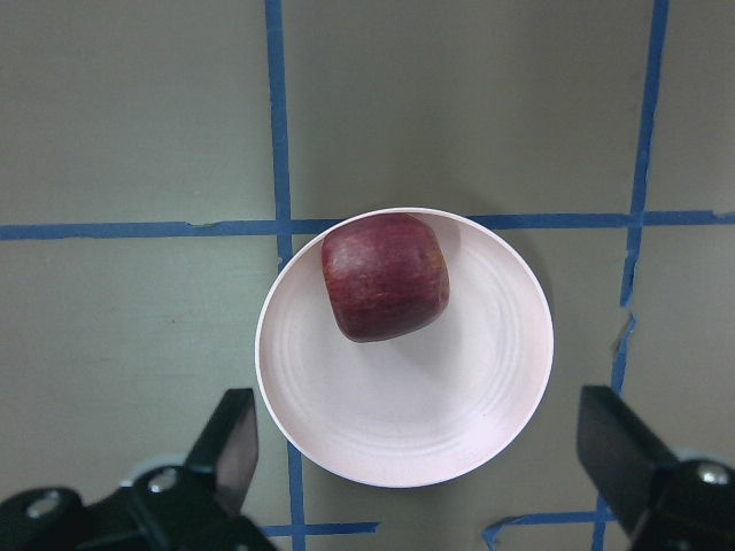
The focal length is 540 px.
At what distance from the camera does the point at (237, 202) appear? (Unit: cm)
35.1 cm

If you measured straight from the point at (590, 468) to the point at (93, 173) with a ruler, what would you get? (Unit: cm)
33.3 cm

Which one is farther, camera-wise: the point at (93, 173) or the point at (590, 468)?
the point at (93, 173)

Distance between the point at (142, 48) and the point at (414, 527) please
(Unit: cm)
38.8 cm

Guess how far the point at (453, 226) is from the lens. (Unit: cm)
33.7 cm

